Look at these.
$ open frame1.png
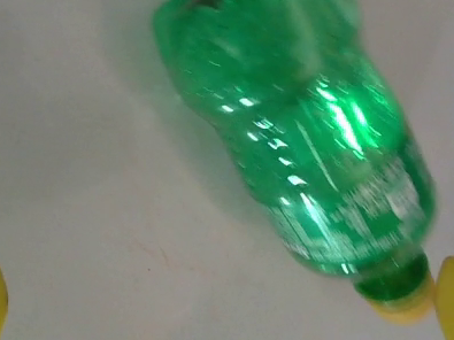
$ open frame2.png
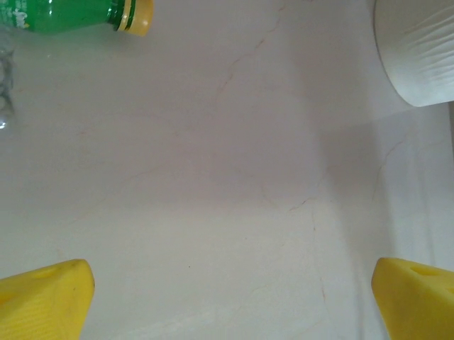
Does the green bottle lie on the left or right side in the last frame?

left

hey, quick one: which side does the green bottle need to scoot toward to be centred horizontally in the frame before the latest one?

left

